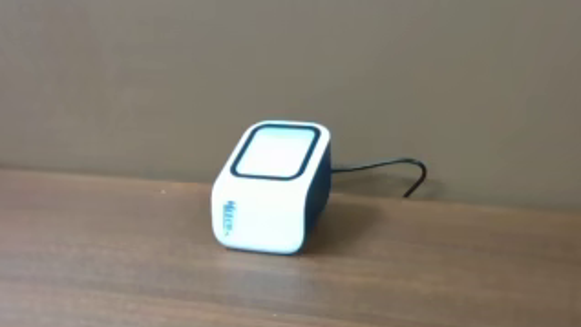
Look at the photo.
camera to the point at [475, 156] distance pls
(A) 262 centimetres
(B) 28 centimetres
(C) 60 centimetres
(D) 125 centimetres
(C)
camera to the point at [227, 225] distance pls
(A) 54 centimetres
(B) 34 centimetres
(A)
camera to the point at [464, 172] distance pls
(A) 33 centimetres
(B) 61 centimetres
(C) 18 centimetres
(B)
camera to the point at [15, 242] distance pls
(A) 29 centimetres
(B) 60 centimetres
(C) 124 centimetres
(B)
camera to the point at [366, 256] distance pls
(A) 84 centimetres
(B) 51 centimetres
(B)
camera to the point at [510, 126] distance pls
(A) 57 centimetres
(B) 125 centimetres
(A)
